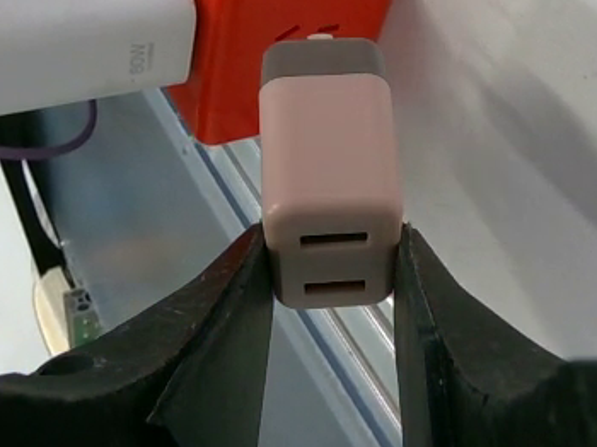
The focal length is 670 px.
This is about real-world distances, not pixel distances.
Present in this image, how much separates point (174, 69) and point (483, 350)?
13.8 centimetres

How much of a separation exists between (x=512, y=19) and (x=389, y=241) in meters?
0.076

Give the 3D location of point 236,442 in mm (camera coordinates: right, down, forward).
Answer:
(-9, 31, 101)

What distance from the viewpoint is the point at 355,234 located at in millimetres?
126

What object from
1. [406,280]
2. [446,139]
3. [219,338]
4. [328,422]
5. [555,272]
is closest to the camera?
[219,338]

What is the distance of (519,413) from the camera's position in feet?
0.118

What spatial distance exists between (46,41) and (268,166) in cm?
7.7

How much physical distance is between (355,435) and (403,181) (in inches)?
5.20

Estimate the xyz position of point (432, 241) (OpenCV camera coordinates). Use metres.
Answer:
(0.044, 0.006, 0.219)

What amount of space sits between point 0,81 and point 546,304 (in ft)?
0.501

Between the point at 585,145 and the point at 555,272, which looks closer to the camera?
the point at 585,145

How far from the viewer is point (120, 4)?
0.564ft

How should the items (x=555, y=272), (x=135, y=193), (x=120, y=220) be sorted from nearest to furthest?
1. (x=555, y=272)
2. (x=135, y=193)
3. (x=120, y=220)

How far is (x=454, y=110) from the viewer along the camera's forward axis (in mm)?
191

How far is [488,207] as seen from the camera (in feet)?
0.624

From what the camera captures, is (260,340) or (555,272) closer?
(260,340)

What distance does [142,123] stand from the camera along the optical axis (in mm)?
457

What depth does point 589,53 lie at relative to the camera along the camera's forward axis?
145 millimetres

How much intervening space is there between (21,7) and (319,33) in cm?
8.0

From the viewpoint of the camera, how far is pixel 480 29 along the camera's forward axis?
6.79 inches

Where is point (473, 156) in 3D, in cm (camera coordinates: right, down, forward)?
(5.1, -1.9, 19.0)

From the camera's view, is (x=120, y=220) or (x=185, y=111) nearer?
(x=185, y=111)

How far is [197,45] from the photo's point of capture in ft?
0.624
